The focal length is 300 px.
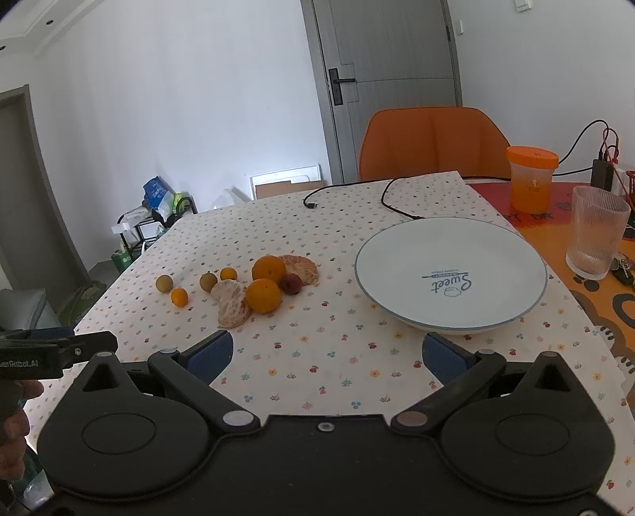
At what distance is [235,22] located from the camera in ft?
4.41

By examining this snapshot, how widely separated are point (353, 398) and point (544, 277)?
21.7 centimetres

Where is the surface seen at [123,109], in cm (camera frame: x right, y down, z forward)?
(-151.2, -113.9, 160.2)

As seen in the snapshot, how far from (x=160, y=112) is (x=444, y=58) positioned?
1.93m

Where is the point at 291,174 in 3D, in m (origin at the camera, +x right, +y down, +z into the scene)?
(-0.227, -0.580, 1.876)

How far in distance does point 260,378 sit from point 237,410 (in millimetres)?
207

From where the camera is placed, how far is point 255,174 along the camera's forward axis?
1.90m

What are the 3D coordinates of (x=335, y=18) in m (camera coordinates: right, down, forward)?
(0.052, -1.471, 1.336)

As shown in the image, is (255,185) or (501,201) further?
(255,185)

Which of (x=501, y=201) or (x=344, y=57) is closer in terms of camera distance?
(x=501, y=201)

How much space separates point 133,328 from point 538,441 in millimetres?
436

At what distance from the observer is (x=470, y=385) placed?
67mm

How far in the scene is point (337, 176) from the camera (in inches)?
73.79

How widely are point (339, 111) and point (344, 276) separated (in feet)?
5.26

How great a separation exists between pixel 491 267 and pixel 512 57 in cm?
121.5

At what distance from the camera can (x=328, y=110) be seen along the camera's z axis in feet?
5.42

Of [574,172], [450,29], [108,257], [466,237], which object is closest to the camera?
[466,237]

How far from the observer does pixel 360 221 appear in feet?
1.66

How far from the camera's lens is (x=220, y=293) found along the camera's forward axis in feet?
1.19

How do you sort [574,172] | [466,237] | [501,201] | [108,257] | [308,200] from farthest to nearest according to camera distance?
[108,257] → [574,172] → [308,200] → [501,201] → [466,237]

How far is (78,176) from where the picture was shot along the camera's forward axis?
1.85 metres

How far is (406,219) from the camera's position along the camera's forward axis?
47.8 centimetres

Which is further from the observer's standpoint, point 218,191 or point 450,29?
point 218,191
